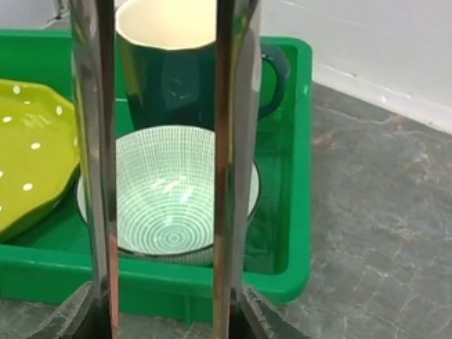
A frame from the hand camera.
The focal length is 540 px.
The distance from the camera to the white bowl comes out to 36.4 cm.
